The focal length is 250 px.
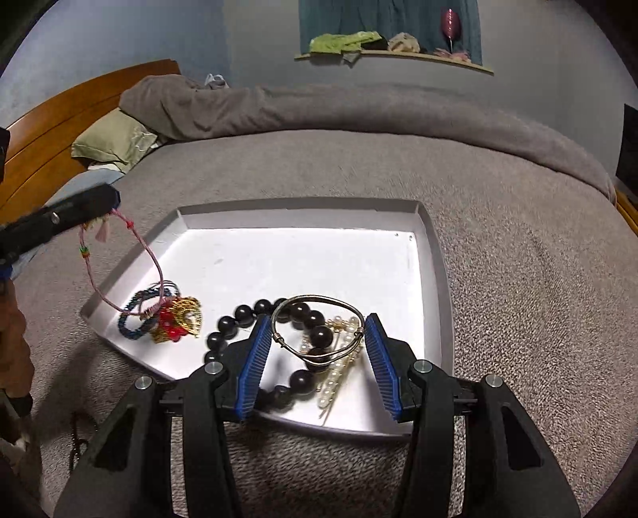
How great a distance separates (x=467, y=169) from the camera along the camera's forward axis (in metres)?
0.342

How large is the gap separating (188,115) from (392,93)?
0.708 meters

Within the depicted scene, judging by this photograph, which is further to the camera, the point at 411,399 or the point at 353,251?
the point at 353,251

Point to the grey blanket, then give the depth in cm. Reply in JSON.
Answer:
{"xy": [359, 159], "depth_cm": 39.9}

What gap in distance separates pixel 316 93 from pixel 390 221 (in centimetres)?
59.8

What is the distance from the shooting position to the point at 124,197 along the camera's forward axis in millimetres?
469

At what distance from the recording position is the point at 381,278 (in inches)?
7.48

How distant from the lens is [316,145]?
0.486 m

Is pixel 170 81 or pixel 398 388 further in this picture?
pixel 170 81

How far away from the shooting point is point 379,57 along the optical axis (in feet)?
4.537

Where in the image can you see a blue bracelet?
[138,319]

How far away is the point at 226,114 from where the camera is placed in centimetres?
66.8

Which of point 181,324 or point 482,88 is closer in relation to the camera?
point 181,324

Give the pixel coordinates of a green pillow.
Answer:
[112,140]

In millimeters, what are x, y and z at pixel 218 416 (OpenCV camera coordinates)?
(-29, 47, 59)

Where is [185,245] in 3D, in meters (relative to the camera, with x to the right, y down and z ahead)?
(-0.159, -0.020, 0.269)

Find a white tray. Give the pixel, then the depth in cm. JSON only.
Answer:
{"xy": [433, 279], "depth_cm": 15.5}

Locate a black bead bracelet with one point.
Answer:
(243, 314)

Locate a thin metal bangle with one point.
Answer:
(319, 311)

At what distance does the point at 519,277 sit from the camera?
0.546 ft

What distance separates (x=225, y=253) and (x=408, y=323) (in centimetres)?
18.6

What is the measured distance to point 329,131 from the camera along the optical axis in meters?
0.565

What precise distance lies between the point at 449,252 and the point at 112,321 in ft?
1.120
